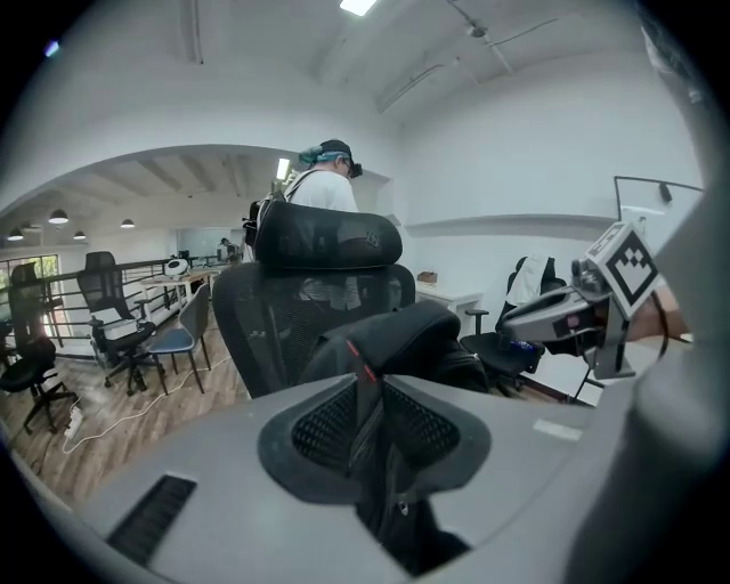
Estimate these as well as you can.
Input: What's farther from the viewpoint: the spot at pixel (500, 301) or the spot at pixel (216, 330)?
Output: the spot at pixel (216, 330)
Input: Is the spot at pixel (277, 319) in front of the spot at pixel (376, 222), as seen from the camera?
Output: yes
Input: What's the depth of the spot at pixel (216, 366) in this frame? In meters, please.
Output: 1.27 meters
Input: Find the distance between the spot at pixel (381, 144) and the camera. In meters, please.
Output: 1.91 meters
Input: Is the spot at pixel (427, 168) more distant from the camera than 3 meters?
Output: no
Input: What's the distance between the spot at pixel (216, 366) and the spot at pixel (500, 301)? In meters, please.
Output: 2.81 meters
